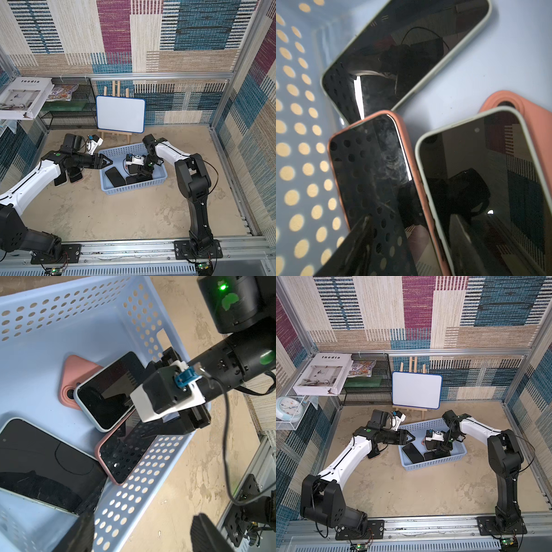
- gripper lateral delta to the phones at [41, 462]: left 0.124 m
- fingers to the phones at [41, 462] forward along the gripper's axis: 0.117 m
